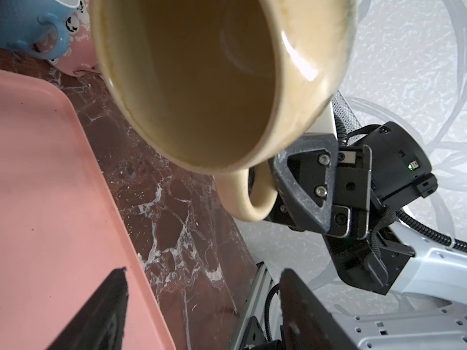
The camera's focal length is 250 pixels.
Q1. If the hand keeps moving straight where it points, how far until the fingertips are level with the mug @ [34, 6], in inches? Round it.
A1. 10 in

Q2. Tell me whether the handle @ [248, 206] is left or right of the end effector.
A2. right

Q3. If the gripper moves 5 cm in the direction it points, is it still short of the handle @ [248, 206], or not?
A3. nope

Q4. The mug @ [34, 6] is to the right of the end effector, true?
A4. nope

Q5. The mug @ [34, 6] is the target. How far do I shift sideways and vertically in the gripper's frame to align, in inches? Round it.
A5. left: 7 in and up: 4 in

